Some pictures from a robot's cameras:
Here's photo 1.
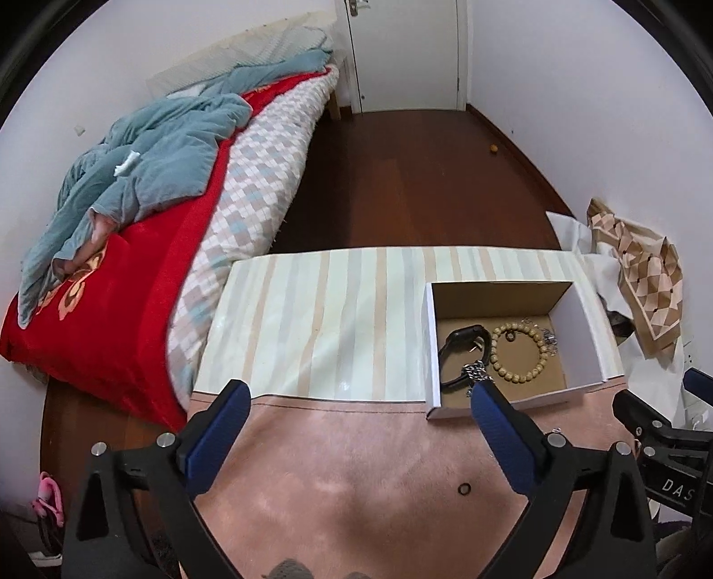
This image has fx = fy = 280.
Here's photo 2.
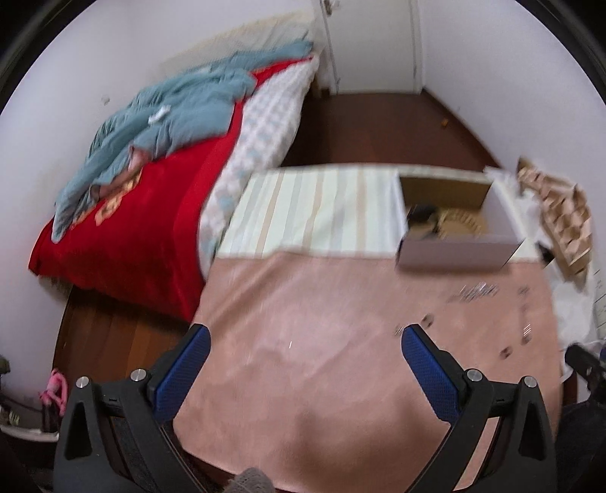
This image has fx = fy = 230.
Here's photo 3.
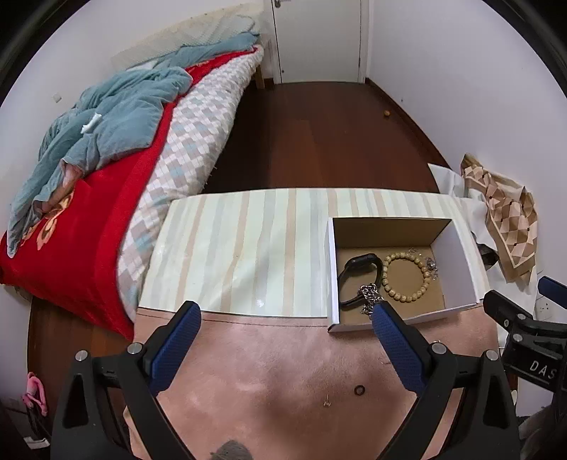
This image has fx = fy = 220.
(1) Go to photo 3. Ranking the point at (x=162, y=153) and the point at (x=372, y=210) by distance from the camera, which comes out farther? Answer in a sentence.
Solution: In terms of distance to the camera, between the point at (x=162, y=153) and the point at (x=372, y=210) the larger belongs to the point at (x=162, y=153).
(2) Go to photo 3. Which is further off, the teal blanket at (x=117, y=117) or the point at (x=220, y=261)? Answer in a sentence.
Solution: Of the two, the teal blanket at (x=117, y=117) and the point at (x=220, y=261), the farther is the teal blanket at (x=117, y=117).
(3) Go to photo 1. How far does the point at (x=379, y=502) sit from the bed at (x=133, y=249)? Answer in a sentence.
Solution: A string stretched from the bed at (x=133, y=249) to the point at (x=379, y=502) would measure 56.5 centimeters.
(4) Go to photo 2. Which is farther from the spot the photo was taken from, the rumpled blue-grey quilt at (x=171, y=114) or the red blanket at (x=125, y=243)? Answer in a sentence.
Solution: Checking the rumpled blue-grey quilt at (x=171, y=114) against the red blanket at (x=125, y=243), the farther from the camera turns out to be the rumpled blue-grey quilt.
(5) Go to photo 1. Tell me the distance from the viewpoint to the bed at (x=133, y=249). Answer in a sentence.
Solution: The bed at (x=133, y=249) lies at roughly 39.6 centimeters from the camera.
